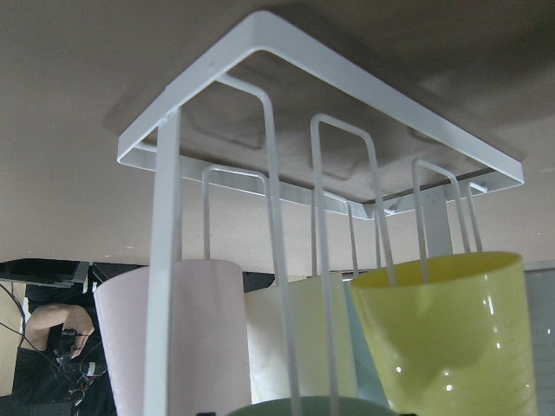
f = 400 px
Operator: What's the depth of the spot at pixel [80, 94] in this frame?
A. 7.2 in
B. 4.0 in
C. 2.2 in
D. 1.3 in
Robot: A.
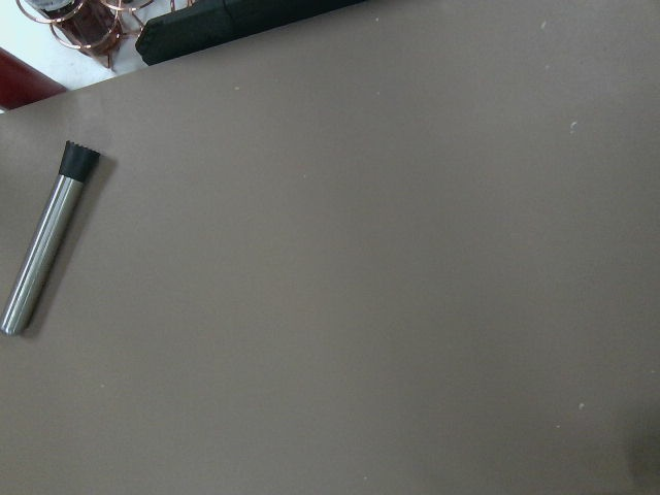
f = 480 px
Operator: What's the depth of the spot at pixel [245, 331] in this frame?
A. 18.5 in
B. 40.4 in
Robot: A.
